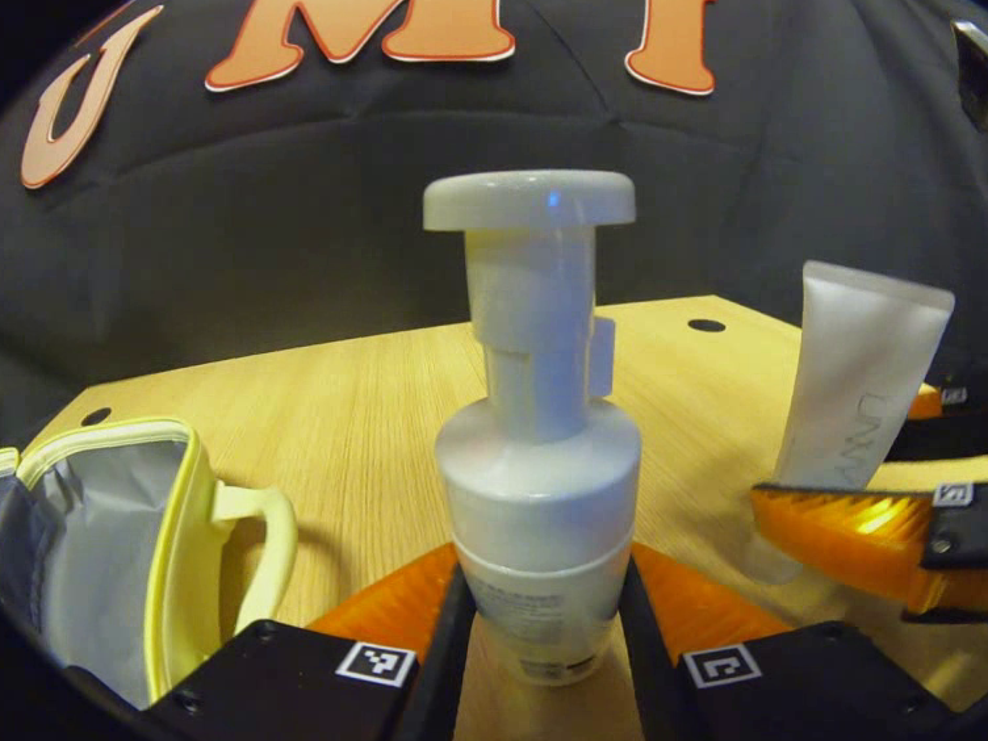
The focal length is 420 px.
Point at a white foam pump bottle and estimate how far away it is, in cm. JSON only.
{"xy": [538, 509], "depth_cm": 7.7}
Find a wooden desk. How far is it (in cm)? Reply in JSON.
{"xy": [340, 417], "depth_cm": 36.6}
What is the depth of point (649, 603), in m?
0.097
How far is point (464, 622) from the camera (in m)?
0.095
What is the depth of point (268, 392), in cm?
41.2
